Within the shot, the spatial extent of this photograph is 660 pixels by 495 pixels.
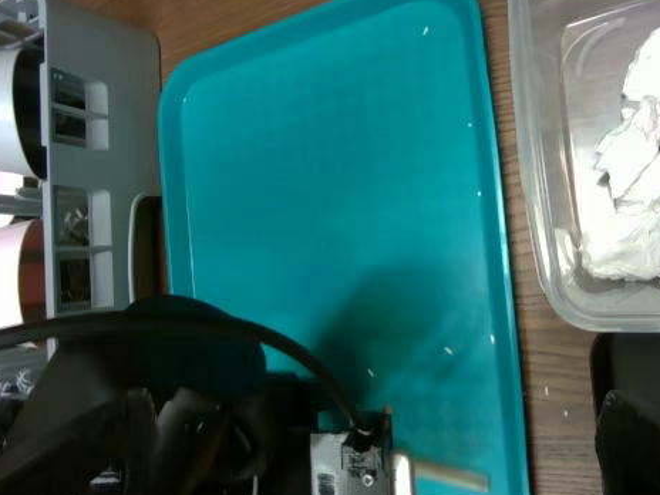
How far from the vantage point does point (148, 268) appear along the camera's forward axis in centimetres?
45.1

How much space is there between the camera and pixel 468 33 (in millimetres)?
299

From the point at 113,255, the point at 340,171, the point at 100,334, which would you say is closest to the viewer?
the point at 100,334

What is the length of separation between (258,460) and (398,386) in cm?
12.9

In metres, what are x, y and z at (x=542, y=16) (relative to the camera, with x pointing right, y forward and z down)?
(0.130, 0.270, -0.142)

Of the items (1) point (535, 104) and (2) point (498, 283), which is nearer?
(1) point (535, 104)

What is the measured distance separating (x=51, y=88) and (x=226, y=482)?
13.35 inches

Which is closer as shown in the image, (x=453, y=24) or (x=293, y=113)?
(x=453, y=24)

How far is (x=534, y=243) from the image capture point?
0.28m

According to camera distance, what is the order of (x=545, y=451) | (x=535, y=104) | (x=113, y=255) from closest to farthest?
(x=535, y=104) → (x=545, y=451) → (x=113, y=255)

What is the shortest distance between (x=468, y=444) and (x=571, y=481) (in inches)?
2.54

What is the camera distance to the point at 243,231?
1.338ft

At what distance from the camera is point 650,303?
0.24m

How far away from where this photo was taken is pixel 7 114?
405mm

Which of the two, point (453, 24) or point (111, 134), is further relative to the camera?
point (111, 134)

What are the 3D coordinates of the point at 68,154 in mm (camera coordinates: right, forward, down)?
(-212, 397, -76)

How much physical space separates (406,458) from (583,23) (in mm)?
268

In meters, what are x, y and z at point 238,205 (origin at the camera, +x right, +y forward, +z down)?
(-0.079, 0.412, -0.037)

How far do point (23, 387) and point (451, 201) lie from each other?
17.86 inches

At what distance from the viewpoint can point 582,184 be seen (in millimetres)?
262

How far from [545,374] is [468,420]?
6.0cm

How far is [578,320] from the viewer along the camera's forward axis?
0.847 feet

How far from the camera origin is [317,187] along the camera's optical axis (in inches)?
14.49
